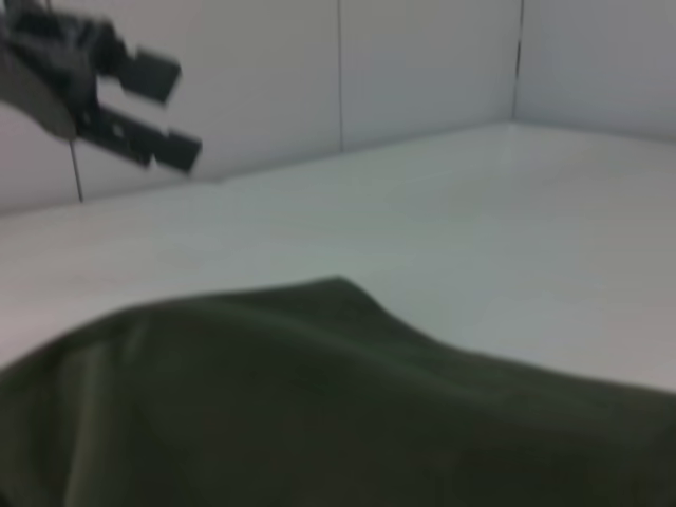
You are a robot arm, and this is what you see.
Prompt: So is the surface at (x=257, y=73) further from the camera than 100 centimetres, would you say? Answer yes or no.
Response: no

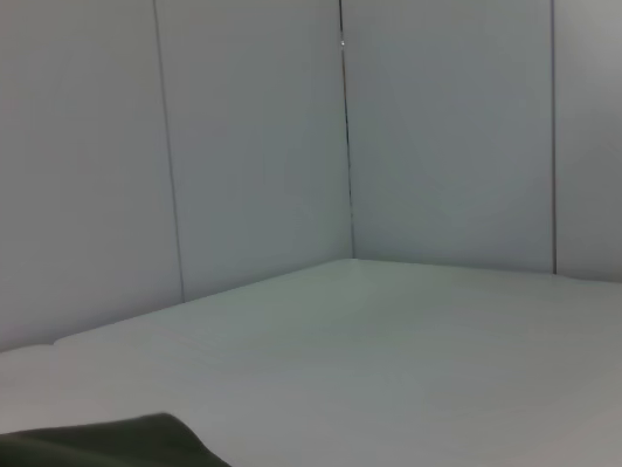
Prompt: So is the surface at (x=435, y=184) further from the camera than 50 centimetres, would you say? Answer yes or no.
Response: yes

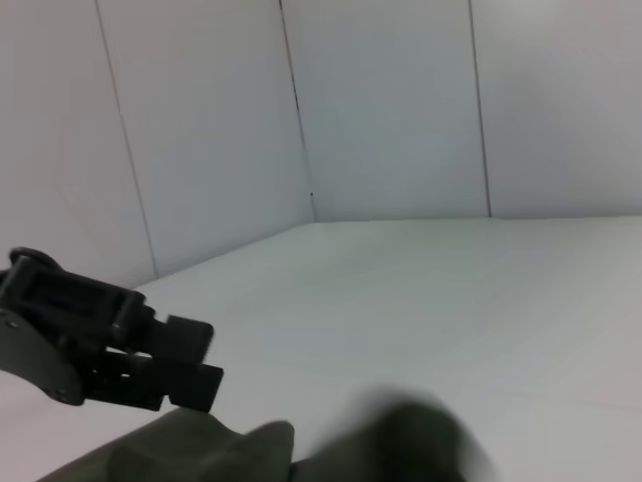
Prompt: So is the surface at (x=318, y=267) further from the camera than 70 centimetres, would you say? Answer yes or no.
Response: yes

